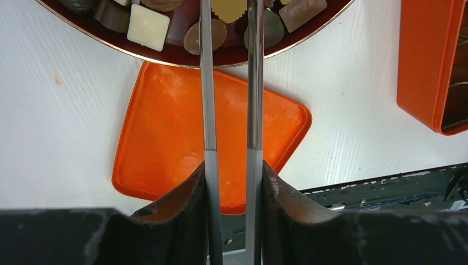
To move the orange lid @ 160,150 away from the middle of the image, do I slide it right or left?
Left.
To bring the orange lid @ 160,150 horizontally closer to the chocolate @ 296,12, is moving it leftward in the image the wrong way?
Yes.
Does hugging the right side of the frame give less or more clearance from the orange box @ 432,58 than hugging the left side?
Less.
